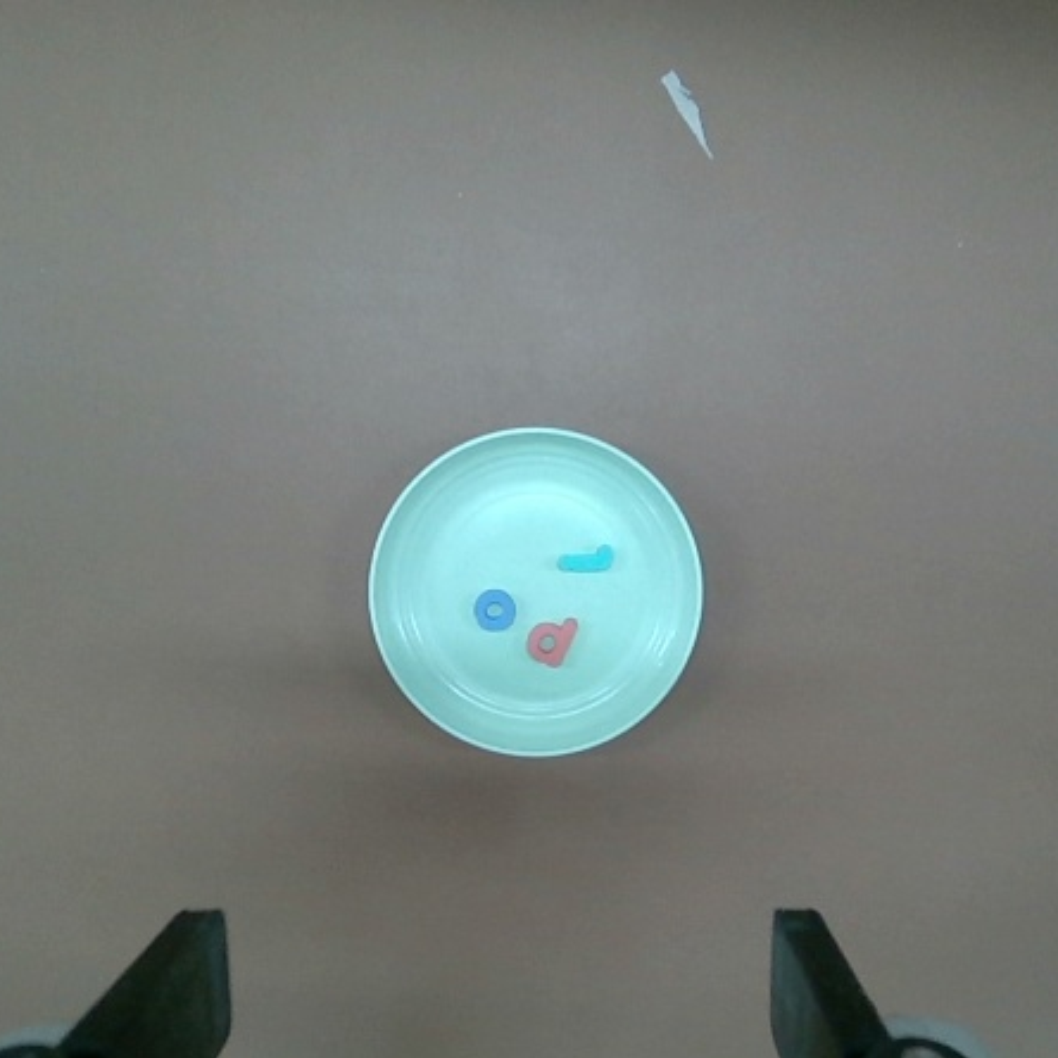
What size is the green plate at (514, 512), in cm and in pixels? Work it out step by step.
True size ~ 19.8 cm
Edge pixels: (369, 592), (702, 592)
Size in the image = 702 - 369 = 333 px
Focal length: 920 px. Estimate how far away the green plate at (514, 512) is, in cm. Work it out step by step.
Depth = focal length * true size / size in the image = 920 * 19.8 / 333 = 54.7 cm
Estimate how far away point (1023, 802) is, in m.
0.604
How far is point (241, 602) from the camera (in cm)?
56.6
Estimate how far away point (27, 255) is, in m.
0.534
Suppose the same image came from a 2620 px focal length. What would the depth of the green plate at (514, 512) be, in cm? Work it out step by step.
Depth = focal length * true size / size in the image = 2620 * 19.8 / 333 = 155.8 cm
